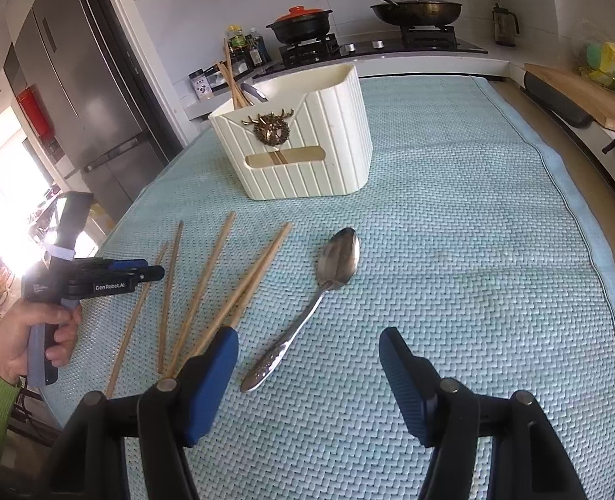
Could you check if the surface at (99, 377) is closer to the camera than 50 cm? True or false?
True
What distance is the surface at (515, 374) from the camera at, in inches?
5.2 in
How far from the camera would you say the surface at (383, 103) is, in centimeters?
47.8 cm
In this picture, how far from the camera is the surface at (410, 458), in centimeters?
12.3 cm
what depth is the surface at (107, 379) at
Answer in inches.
8.6 in
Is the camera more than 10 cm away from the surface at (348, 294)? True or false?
True
